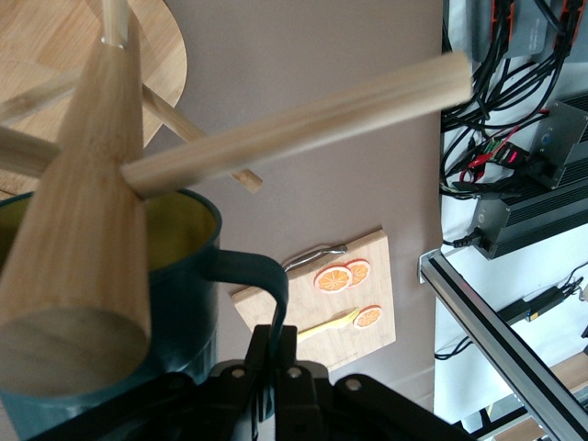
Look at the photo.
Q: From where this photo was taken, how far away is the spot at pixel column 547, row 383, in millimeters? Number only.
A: 432
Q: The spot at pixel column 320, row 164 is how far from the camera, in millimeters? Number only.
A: 413
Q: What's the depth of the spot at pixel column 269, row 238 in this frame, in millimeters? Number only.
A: 458
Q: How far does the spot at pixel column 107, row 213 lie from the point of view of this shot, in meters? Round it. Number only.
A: 0.07
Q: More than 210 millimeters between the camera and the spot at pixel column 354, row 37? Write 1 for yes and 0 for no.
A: 1
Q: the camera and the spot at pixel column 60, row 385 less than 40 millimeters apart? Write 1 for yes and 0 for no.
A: 0
